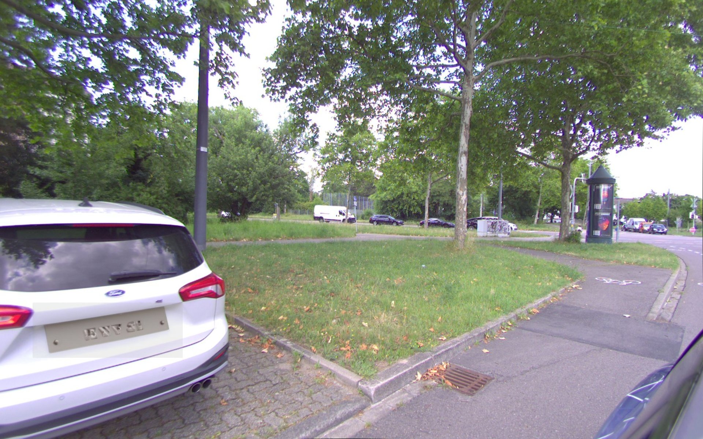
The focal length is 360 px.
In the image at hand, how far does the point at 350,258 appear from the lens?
9014 millimetres

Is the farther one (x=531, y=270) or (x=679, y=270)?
(x=679, y=270)

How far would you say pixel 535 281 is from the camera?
750cm

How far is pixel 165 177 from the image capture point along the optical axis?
1899 cm

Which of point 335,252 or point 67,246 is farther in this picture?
point 335,252

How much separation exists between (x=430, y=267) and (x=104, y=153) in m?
14.9

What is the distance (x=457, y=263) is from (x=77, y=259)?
27.0 ft

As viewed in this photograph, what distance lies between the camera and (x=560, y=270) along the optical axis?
9093mm

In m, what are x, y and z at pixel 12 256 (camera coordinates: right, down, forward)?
(-1.76, 0.21, 1.92)

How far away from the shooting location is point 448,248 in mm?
12244

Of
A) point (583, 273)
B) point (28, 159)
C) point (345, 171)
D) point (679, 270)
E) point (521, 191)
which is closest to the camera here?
point (583, 273)

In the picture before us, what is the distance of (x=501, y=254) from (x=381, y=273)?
18.5 ft

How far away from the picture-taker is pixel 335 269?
7862mm

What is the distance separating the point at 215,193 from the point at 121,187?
631cm

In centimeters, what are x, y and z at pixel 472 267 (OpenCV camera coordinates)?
(297, 119, 861)

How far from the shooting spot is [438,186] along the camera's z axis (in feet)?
198

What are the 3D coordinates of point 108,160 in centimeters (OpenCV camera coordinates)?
(-1011, -223, 1544)

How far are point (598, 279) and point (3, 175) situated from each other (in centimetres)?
2855

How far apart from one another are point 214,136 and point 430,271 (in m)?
24.9

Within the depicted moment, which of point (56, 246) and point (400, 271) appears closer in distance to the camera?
point (56, 246)

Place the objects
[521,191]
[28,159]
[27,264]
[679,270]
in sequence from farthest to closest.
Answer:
1. [521,191]
2. [28,159]
3. [679,270]
4. [27,264]

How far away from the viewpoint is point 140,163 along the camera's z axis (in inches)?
839

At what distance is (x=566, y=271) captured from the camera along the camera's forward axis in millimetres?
8634
